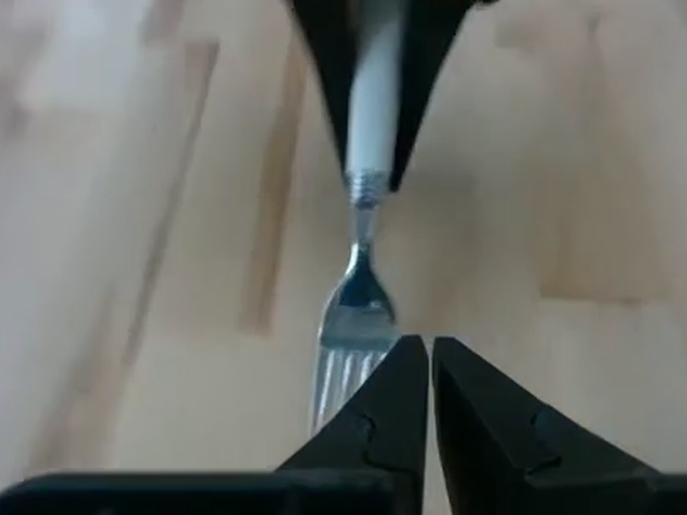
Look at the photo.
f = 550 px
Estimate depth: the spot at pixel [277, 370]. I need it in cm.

Maybe 17.1 cm.

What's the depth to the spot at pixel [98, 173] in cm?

It's 22.5 cm away.

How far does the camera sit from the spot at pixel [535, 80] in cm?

23.5 cm.

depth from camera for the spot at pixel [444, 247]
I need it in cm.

Around 19.1 cm.

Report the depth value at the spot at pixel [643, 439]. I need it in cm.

About 14.9 cm from the camera.

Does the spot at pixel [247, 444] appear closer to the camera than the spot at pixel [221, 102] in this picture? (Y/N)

Y

